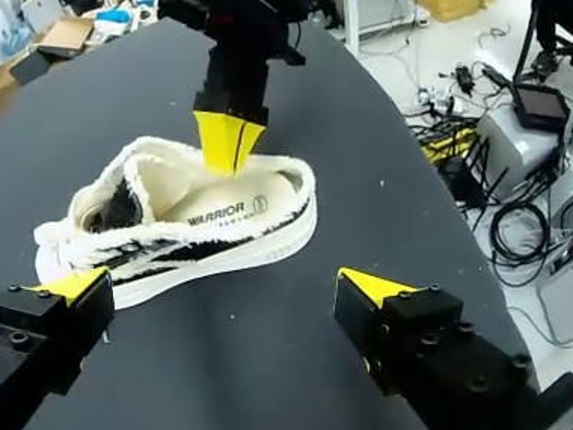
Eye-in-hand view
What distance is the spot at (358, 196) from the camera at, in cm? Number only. 27.6
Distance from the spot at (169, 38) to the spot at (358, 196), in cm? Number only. 44.5
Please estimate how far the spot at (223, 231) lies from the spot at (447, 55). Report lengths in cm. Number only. 182.2
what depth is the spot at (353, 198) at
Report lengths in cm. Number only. 27.6
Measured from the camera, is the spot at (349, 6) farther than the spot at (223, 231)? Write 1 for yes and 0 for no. 1
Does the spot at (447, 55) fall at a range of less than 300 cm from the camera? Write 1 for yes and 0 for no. 1
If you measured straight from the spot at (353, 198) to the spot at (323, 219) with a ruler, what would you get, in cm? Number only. 3.3
